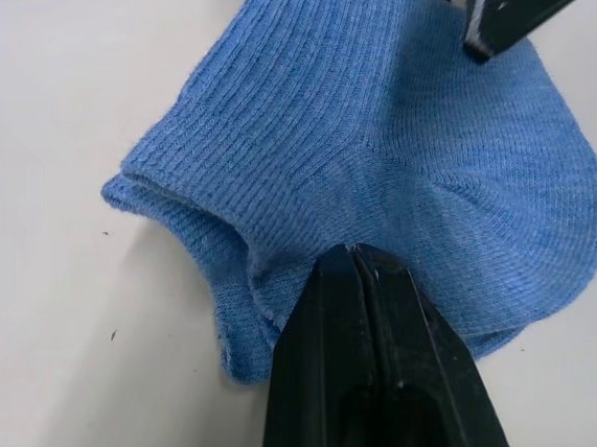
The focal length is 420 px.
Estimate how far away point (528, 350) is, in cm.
9.1
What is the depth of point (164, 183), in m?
0.07
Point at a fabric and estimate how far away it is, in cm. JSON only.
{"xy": [338, 119], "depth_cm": 10.3}
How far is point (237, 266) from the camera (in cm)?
9.2
